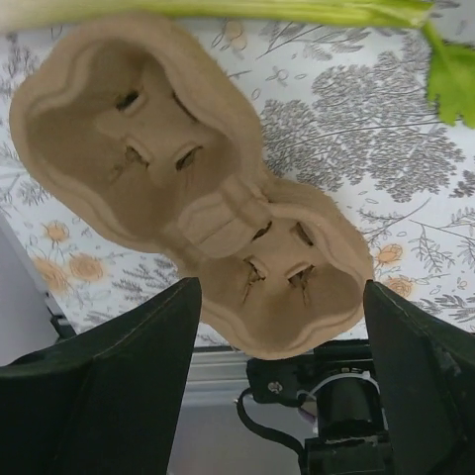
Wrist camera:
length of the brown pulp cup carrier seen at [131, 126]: 210mm
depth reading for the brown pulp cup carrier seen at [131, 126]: 220mm
